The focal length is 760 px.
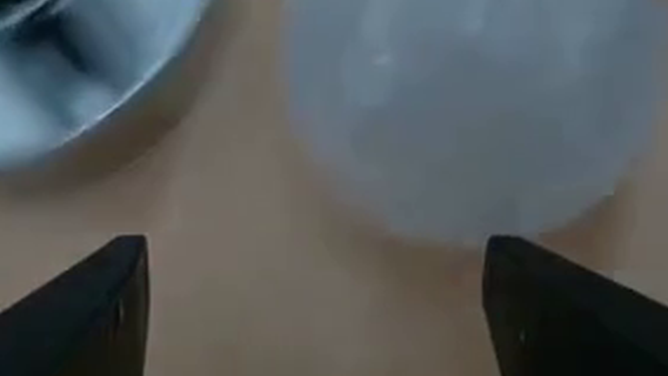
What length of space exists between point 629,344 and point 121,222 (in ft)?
0.347

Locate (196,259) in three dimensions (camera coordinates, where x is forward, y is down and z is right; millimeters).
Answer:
(151, 14, -28)

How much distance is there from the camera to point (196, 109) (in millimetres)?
160

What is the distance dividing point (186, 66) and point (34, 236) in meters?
0.048

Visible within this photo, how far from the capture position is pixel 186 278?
0.150m

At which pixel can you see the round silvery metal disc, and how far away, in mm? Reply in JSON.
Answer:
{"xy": [15, 3], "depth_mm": 147}

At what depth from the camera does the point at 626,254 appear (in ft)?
0.480

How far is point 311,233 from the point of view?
0.496ft

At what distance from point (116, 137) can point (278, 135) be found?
35 mm

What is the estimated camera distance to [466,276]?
0.147 meters

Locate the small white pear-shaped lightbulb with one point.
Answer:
[473,59]

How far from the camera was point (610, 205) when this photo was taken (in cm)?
14.9

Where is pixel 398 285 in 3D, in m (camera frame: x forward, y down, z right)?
(0.147, 0.018, 0.012)

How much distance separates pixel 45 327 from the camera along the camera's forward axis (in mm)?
74

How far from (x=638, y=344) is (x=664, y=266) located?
7.6 cm

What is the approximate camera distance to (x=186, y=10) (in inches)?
6.20
